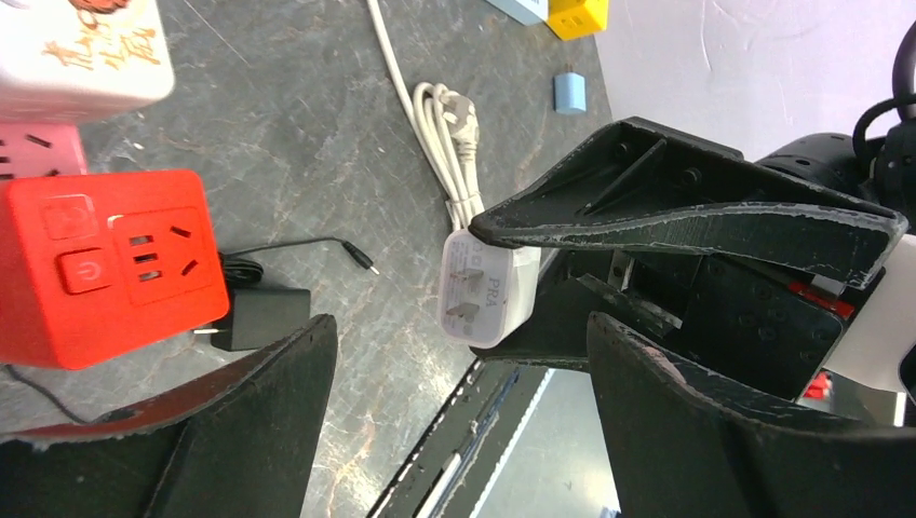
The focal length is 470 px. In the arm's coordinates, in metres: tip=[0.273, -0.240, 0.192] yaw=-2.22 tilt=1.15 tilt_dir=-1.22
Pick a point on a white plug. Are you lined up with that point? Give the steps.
White plug: at (487, 280)
Going straight down, the gripper lands at: (234, 296)
Gap right in the image ~ 0.019 m
Gap up in the image ~ 0.012 m
Image right, in the arm's axes = (cos(yaw), sin(yaw)) = (cos(-2.22), sin(-2.22)) = (-0.605, -0.797)
Image up, in the arm's axes = (-sin(yaw), cos(yaw)) = (0.797, -0.605)
Move = gap right * image right + gap up * image up = 0.019 * (-0.605, -0.797) + 0.012 * (0.797, -0.605) = (-0.002, -0.022) m
Goal = tip + move = (0.273, -0.240) + (-0.002, -0.022) = (0.271, -0.262) m
Length of the move = sqrt((-0.002)**2 + (-0.022)**2) = 0.022 m
Lined up (within 0.02 m)? 0.022 >= 0.02, so no
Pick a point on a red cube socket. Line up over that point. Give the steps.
Red cube socket: at (112, 285)
Going straight down, the gripper lands at: (234, 296)
Gap right in the image ~ -0.071 m
Gap up in the image ~ 0.011 m
Image right, in the arm's axes = (cos(yaw), sin(yaw)) = (cos(-2.22), sin(-2.22)) = (-0.605, -0.797)
Image up, in the arm's axes = (-sin(yaw), cos(yaw)) = (0.797, -0.605)
Move = gap right * image right + gap up * image up = -0.071 * (-0.605, -0.797) + 0.011 * (0.797, -0.605) = (0.052, 0.050) m
Goal = tip + move = (0.273, -0.240) + (0.052, 0.050) = (0.325, -0.190) m
Length of the move = sqrt(0.052**2 + 0.050**2) = 0.072 m
Lined up before moving (within 0.02 m)? 0.072 >= 0.02, so no
